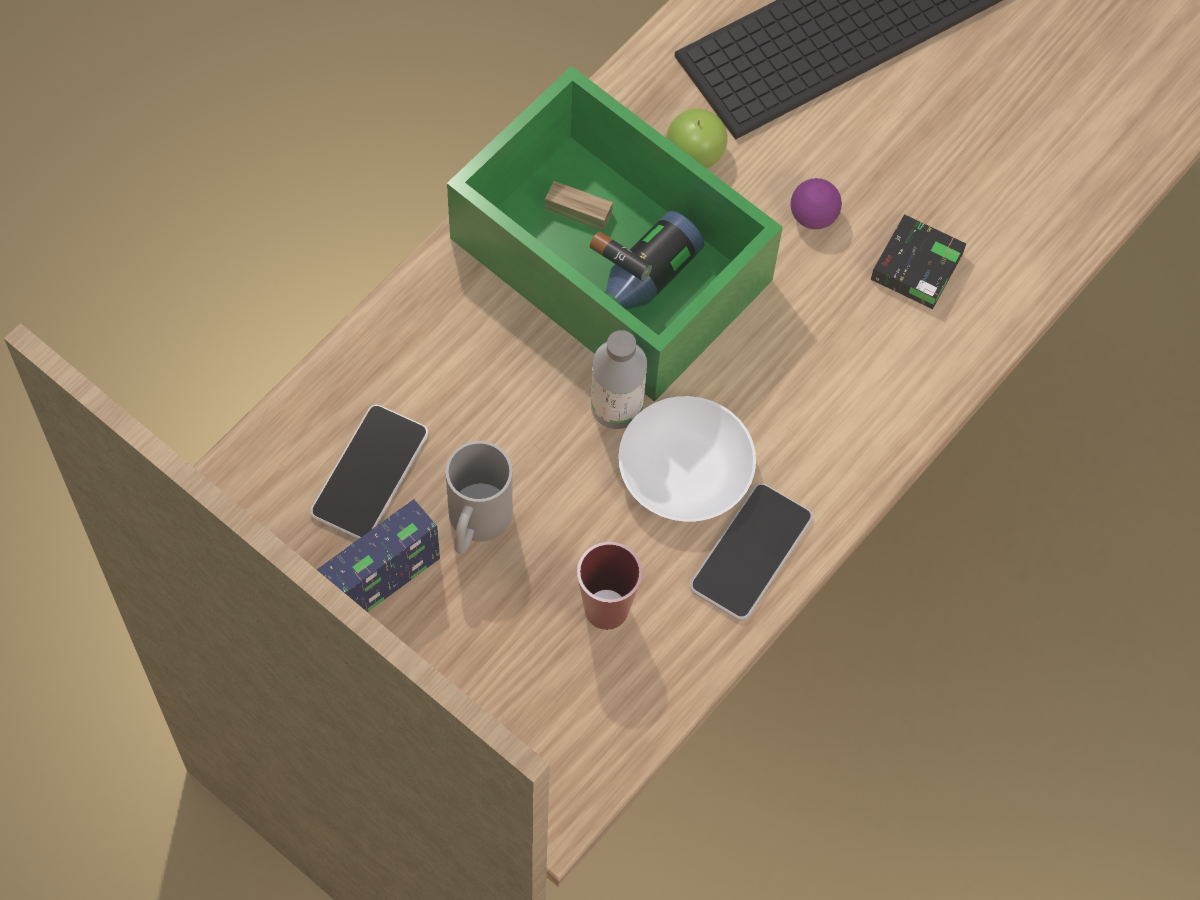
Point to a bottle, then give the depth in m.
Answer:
(618, 381), 2.555 m

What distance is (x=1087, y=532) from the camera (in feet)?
11.38

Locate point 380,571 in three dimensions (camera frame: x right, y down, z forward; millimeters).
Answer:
(-221, 122, 2492)

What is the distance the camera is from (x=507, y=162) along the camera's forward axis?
2696 mm

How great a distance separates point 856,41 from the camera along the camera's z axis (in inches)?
112.06

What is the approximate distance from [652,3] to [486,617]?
1.54m

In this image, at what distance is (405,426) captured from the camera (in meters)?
2.64

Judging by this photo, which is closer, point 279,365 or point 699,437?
point 699,437

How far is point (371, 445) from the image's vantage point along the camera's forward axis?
2628 mm

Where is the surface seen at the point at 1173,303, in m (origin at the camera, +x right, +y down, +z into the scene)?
(0.841, -0.215, 3.624)

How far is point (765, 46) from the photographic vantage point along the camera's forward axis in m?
2.84

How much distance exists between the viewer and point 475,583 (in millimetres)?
2576

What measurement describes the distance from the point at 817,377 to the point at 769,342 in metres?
0.07

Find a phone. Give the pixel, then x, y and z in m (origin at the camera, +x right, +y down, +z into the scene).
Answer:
(369, 472), at (-0.244, 0.024, 2.615)

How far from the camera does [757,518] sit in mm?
2606

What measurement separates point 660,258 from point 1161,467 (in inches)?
44.75

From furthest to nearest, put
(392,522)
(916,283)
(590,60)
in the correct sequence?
1. (590,60)
2. (916,283)
3. (392,522)

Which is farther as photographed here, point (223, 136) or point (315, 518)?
point (223, 136)

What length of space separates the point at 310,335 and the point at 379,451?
0.97m
